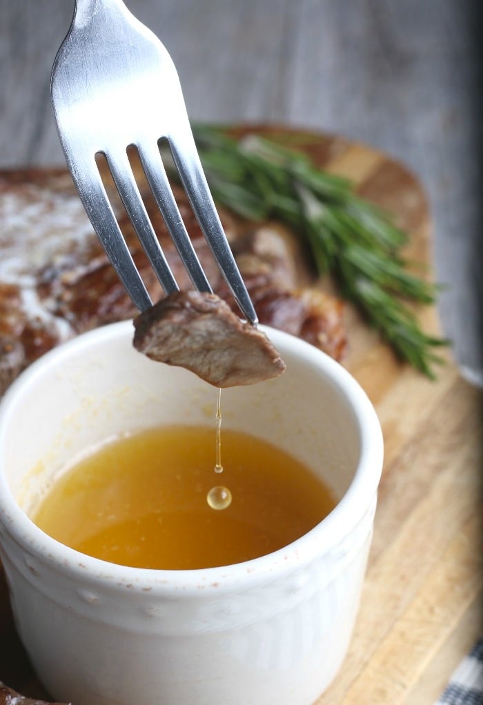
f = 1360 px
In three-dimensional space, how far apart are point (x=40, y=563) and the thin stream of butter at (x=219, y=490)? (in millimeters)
That's roughly 58 mm.
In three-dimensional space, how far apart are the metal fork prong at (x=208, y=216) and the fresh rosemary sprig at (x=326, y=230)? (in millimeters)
That's roughly 143 mm.
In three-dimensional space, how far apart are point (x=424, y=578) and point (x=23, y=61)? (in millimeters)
That's roughly 317 mm.
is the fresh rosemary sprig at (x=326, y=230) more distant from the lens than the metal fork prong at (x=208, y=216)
Yes
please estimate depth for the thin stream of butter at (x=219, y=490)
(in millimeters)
289 mm, roughly.
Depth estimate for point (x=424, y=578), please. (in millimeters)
Somewhere near 305 mm.
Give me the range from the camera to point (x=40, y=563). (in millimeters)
The depth is 241 mm.
